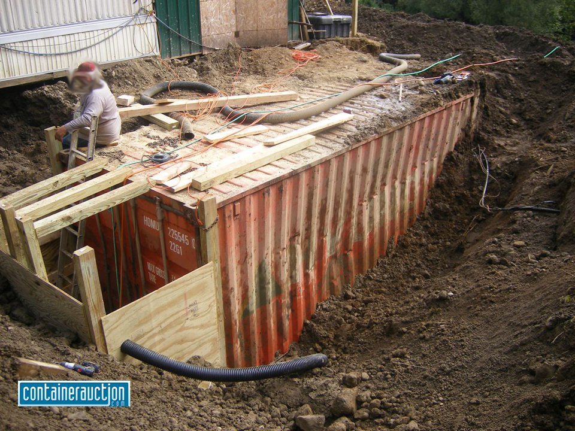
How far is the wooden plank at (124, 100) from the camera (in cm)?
821.1
